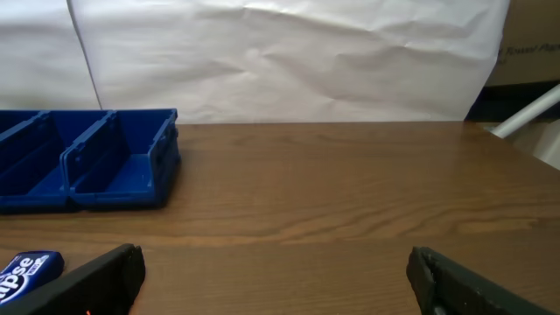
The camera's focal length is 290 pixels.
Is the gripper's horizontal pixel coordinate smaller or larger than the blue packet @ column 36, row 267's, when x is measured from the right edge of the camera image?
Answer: smaller
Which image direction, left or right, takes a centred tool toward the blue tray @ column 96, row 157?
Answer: left
